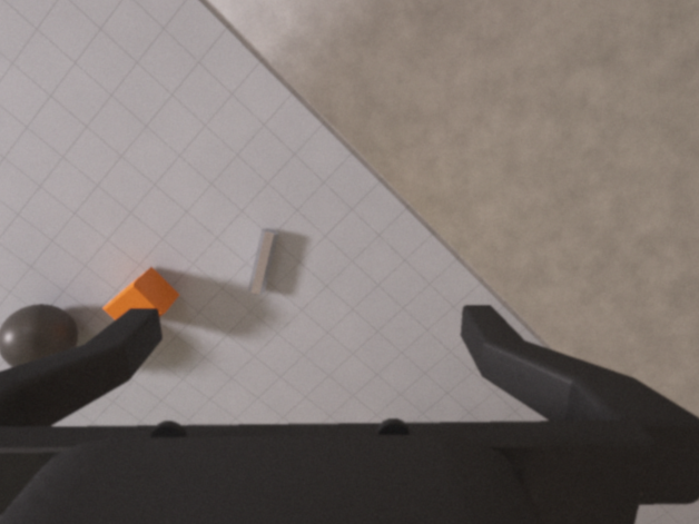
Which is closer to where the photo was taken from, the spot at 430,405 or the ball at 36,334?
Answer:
The ball at 36,334
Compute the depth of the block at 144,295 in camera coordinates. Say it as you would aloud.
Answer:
Twenty-one centimetres
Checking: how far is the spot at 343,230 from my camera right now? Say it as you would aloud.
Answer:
Twenty-three centimetres
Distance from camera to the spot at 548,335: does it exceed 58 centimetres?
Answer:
Yep
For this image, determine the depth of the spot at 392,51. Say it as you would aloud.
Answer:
One hundred one centimetres
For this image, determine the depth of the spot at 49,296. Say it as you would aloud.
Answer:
Twenty-four centimetres
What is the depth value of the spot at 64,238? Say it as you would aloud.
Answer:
Twenty-three centimetres
